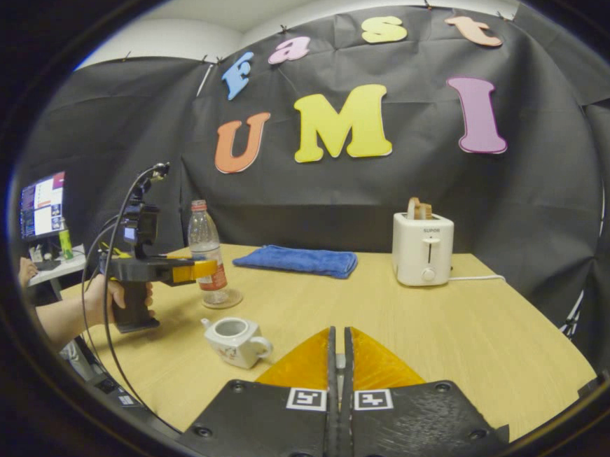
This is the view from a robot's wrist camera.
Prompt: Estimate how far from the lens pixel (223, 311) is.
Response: 38.8cm

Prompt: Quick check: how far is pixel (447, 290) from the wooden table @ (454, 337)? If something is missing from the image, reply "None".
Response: 17.9cm

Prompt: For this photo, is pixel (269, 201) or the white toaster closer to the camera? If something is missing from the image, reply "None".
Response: the white toaster

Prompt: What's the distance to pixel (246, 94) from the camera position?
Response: 88.9cm

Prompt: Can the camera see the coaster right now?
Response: yes

